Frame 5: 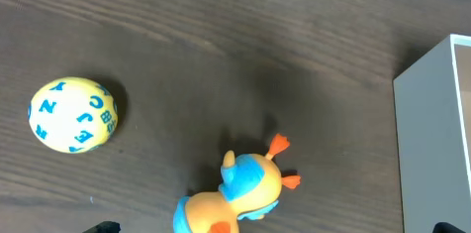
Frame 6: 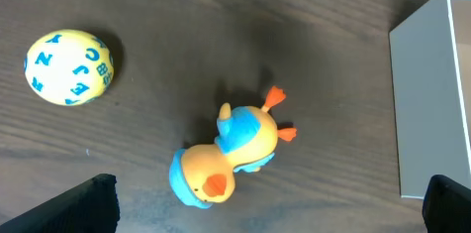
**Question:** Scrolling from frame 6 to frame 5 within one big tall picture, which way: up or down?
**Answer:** Up

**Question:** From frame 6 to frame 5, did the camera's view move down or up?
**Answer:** Up

